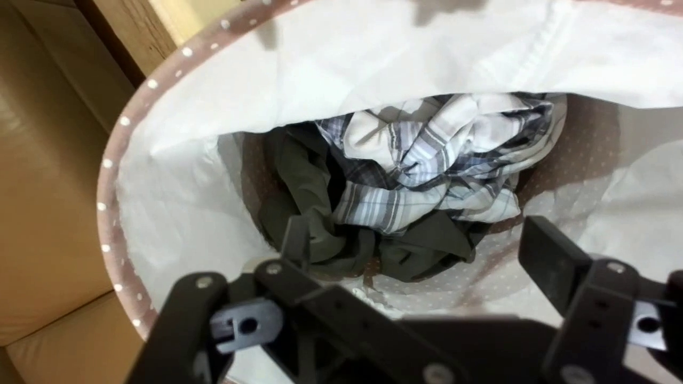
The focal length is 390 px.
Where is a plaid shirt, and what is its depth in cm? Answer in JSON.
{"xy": [446, 176], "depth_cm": 43.8}
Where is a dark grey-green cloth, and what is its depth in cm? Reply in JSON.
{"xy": [416, 254], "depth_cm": 49.0}
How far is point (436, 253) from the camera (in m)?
0.487
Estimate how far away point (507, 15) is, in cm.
21.7
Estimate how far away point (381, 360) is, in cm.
7.3
